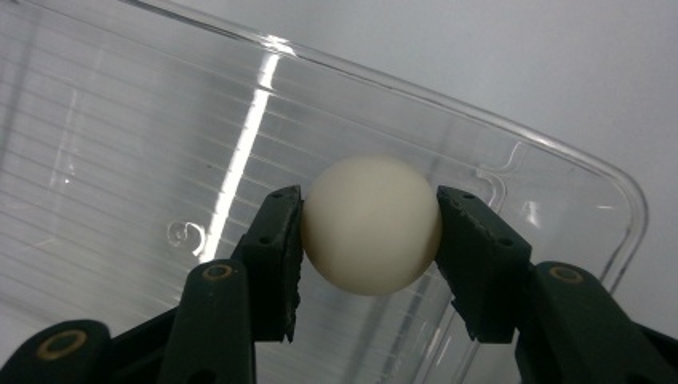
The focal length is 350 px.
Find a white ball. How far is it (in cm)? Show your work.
Location: (370, 218)
Edges: (371, 157), (371, 295)
Apparent size = 295 - 157 = 138 px
Actual size ≈ 3.3 cm
Depth = focal length × actual size / apparent size = 350 × 3.3 / 138 = 8.4 cm
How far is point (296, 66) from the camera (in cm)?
15.8
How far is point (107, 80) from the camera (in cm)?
16.7
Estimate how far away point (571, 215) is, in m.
0.15
